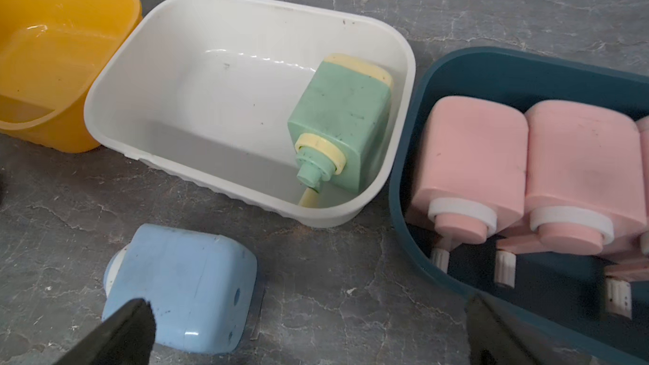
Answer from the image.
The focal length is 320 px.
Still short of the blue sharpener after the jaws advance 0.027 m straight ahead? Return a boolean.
true
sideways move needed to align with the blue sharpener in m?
Should be 0.064 m left.
